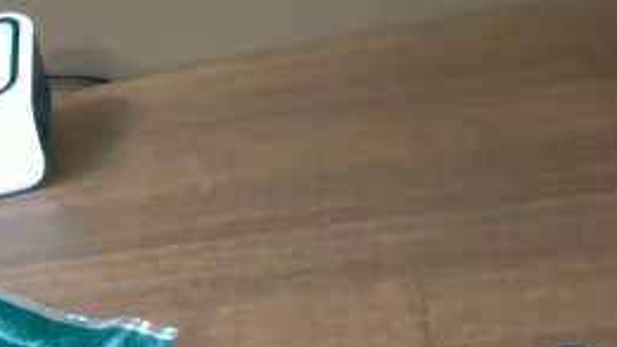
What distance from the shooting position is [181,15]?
59.8 centimetres

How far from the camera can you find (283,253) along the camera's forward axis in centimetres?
40.9

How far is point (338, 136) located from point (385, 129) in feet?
0.10

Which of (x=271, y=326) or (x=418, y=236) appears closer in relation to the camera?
(x=271, y=326)

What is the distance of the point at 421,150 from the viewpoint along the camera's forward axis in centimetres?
47.4

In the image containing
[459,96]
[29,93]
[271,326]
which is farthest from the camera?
[459,96]

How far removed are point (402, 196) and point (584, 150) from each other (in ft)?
0.34

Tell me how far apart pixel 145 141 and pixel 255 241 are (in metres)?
0.15

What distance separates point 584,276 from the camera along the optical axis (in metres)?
0.37

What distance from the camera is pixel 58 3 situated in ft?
1.90

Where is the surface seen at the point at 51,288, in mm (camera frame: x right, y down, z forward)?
(-139, 62, 405)

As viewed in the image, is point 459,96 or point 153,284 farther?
point 459,96

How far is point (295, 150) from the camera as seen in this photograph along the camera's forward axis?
491mm

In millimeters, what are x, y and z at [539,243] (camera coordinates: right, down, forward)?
(106, 32, 393)

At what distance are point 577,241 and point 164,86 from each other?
1.076ft

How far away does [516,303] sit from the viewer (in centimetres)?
36.1

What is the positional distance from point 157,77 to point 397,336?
337mm

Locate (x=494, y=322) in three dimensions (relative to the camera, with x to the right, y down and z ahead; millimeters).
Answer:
(76, 62, 353)

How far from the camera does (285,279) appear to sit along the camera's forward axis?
1.282ft

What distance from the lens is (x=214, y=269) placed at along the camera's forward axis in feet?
1.32

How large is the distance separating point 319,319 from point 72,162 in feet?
0.78

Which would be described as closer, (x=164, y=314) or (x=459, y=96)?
(x=164, y=314)

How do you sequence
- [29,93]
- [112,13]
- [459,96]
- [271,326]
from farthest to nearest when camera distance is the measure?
[112,13]
[459,96]
[29,93]
[271,326]
